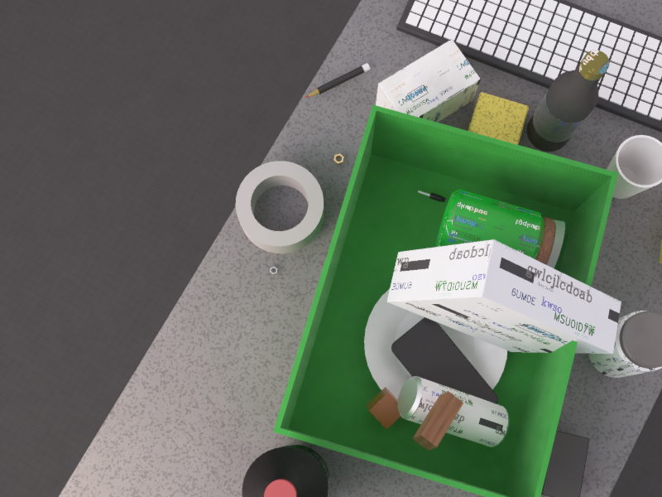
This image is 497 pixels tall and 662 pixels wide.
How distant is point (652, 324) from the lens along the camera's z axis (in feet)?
3.354

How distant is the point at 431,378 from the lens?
1116mm

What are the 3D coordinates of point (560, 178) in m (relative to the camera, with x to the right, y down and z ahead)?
(0.285, -0.087, 1.087)

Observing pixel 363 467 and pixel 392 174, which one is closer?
pixel 363 467

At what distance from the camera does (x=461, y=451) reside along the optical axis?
1129 mm

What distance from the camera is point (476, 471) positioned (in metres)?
1.124

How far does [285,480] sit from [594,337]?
0.396 m

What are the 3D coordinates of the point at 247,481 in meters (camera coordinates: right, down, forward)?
(-0.085, 0.237, 0.892)

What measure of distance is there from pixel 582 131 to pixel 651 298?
9.76 inches

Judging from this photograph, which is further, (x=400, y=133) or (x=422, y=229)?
(x=422, y=229)

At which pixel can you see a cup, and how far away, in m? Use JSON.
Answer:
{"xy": [636, 166], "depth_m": 1.189}

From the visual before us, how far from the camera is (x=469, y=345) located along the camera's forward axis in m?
1.153

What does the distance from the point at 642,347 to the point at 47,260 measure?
1314 mm

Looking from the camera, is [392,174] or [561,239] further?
[392,174]

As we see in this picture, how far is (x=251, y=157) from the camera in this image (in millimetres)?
1941

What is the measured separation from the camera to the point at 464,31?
4.060 ft

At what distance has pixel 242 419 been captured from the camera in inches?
44.97

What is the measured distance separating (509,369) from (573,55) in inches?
17.65
